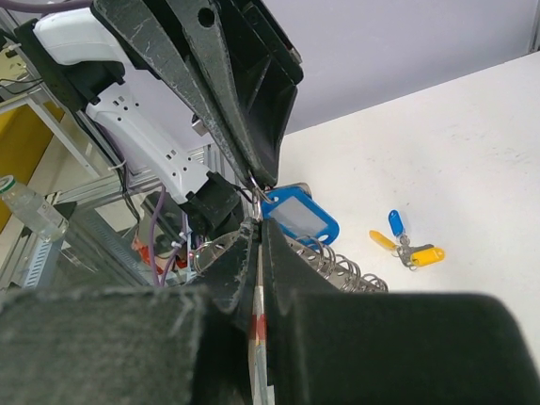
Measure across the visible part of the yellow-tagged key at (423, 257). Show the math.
Physical size: about 4.7 cm
Edge pixels: (412, 261), (443, 252)
Size in the image = sqrt((443 - 412)^2 + (261 - 252)^2) = 32 px
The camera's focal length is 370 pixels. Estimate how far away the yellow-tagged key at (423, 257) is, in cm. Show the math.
Depth = focal length * physical size / size in the image = 370 * 4.7 / 32 = 54.3 cm
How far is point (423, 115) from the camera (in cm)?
74.6
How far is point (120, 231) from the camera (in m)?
1.05
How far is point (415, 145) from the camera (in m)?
0.70
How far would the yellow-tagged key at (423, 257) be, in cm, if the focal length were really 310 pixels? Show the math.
Depth = focal length * physical size / size in the image = 310 * 4.7 / 32 = 45.5 cm
